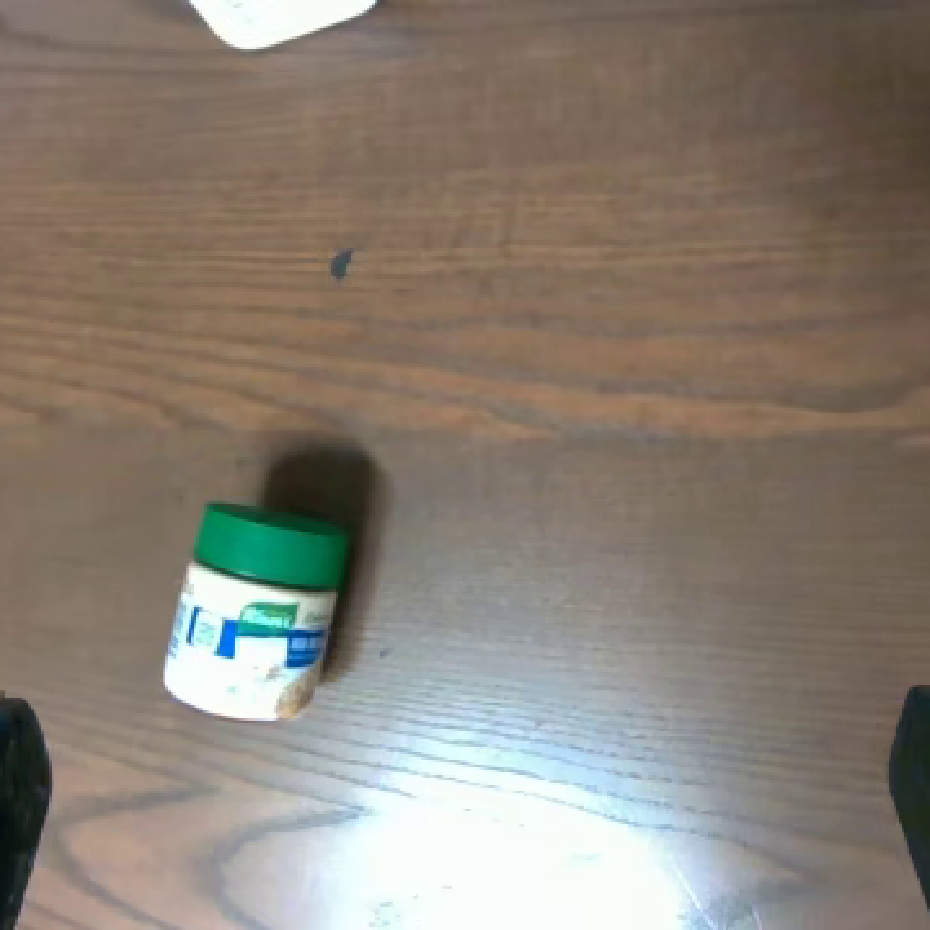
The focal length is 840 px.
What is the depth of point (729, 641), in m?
0.35
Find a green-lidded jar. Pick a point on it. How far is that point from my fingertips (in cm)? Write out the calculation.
Where the fingertips would meet: at (452, 769), depth ≈ 9.5 cm
Green-lidded jar: at (269, 554), depth ≈ 35.0 cm
Forward = object depth - fingertip depth = 35.0 - 9.5 = 25.5 cm
Right of the fingertips ≈ -7.7 cm
Down from the fingertips ≈ 0.4 cm
Straight-line distance = √(forward² + right² + down²) = √(25.5² + (-7.7)² + 0.4²) = 26.6 cm
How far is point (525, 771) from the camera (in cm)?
37.5
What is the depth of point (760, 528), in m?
0.35
